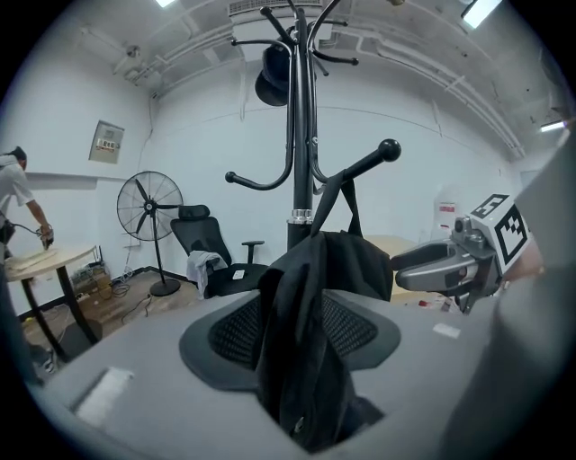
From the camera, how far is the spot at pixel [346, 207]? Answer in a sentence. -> I'd estimate 4.1 feet.
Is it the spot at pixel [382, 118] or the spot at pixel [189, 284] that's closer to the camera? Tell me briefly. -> The spot at pixel [382, 118].
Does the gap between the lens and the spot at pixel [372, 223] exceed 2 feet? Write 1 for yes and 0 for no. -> 1
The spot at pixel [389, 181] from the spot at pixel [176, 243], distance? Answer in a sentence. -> My estimate is 8.5 feet.
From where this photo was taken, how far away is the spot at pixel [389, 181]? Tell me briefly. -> About 3.8 feet from the camera.
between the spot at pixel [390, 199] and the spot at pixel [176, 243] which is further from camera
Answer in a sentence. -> That's the spot at pixel [176, 243].
